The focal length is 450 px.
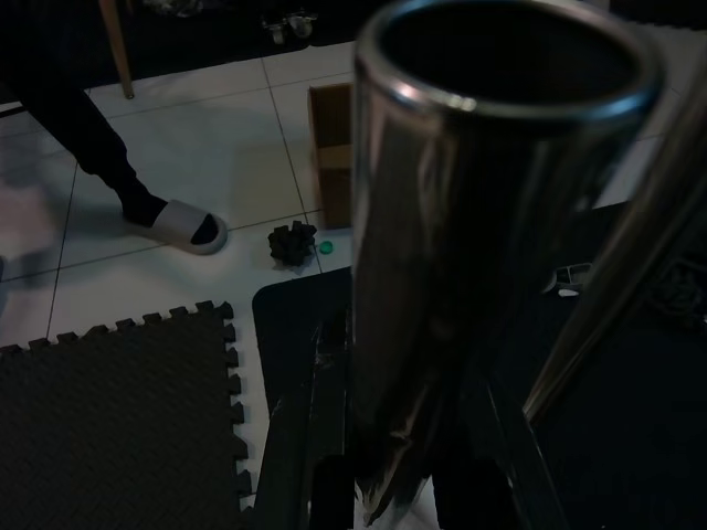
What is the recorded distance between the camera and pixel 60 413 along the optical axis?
2.535 feet

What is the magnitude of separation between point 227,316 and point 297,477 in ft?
2.823

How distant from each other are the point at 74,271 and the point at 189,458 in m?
0.529

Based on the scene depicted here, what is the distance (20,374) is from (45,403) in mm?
89

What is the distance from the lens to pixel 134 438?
743 millimetres

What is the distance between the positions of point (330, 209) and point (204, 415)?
47.0 cm

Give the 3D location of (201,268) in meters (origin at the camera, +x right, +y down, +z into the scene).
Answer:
(-0.341, 0.005, 0.962)

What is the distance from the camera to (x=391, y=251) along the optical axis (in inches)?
2.23

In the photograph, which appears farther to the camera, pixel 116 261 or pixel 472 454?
pixel 116 261

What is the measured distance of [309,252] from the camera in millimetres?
960

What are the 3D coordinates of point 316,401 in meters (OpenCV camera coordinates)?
(-0.007, 0.021, 0.069)

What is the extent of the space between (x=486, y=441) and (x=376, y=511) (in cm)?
3.5

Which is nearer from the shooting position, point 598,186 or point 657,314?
point 598,186

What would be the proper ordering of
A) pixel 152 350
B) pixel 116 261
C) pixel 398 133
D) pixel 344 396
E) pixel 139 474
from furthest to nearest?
pixel 116 261, pixel 152 350, pixel 139 474, pixel 344 396, pixel 398 133

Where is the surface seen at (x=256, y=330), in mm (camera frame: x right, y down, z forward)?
(-198, 124, 862)

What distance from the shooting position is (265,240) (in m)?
1.000

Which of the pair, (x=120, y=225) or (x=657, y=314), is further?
(x=120, y=225)

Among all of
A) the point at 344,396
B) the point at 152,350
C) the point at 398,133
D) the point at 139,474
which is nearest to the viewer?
the point at 398,133

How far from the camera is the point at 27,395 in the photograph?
794 millimetres

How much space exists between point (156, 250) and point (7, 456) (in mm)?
458

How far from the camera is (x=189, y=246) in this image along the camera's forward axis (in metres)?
0.968

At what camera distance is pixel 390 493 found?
7.9cm

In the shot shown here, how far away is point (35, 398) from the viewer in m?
0.791
